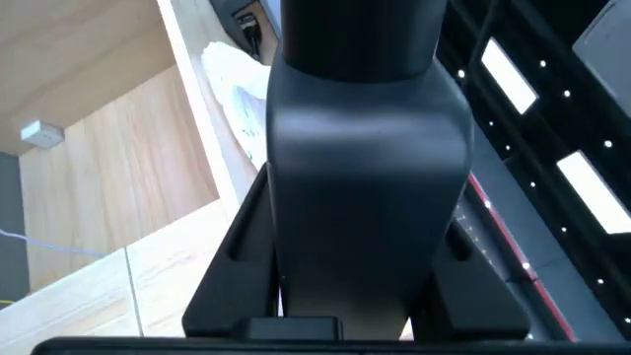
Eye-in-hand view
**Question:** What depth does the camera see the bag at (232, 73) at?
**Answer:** 49.6 cm.

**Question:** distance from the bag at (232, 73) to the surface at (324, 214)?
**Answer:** 48.3 cm.

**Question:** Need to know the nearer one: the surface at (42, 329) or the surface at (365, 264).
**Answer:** The surface at (365, 264).

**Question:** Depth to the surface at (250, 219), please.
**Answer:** 9.4 cm.

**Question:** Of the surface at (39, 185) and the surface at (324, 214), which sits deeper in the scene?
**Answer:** The surface at (39, 185).

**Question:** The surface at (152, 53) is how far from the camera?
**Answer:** 106.7 cm.

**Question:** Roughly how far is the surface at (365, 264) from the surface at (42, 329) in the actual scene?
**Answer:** 47.7 cm.

